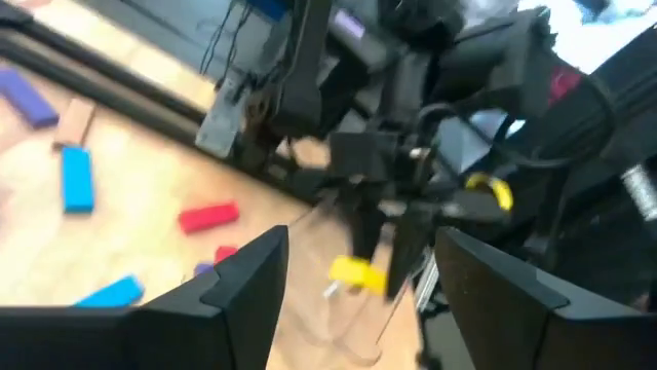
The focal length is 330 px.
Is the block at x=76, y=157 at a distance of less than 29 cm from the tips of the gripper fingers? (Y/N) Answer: N
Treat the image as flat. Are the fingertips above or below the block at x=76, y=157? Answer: below
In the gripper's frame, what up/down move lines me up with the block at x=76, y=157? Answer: 3.6 cm down
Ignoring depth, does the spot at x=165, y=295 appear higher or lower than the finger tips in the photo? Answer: lower
